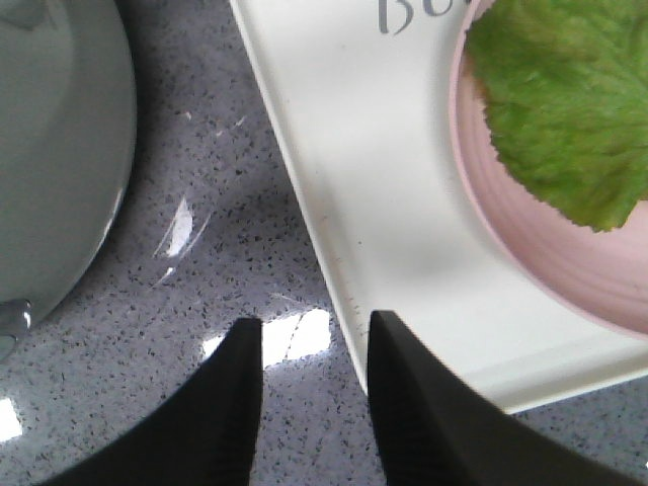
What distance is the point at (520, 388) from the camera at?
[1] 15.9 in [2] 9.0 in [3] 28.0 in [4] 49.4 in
2
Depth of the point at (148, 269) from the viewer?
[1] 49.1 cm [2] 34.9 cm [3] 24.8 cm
3
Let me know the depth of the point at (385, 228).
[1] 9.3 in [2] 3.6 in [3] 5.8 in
1
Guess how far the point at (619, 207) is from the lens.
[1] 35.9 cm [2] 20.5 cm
2
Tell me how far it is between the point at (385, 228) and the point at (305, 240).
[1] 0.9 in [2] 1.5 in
2
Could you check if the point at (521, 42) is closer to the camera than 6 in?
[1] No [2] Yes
1
